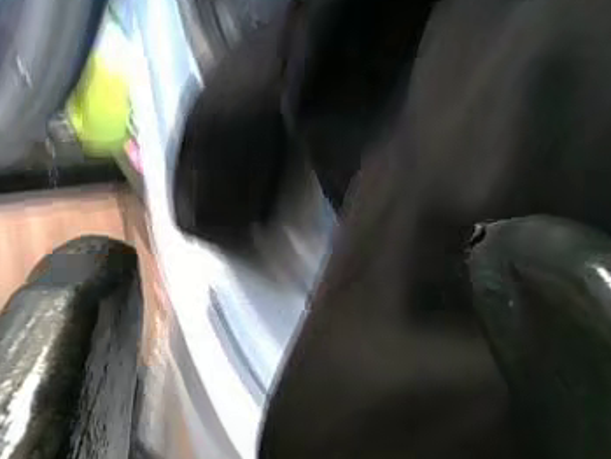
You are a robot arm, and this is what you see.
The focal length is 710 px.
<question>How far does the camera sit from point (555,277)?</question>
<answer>3.2 in</answer>
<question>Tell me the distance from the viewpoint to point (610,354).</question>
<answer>2.8 in</answer>
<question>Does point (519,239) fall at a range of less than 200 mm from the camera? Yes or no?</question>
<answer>yes</answer>
